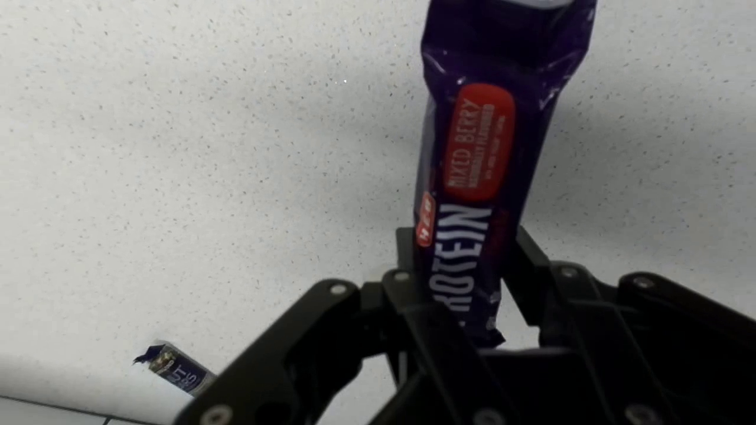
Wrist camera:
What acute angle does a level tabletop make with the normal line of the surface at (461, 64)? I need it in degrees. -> 60
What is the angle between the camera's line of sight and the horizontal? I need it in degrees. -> 60
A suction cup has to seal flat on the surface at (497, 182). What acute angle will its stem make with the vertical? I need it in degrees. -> 5
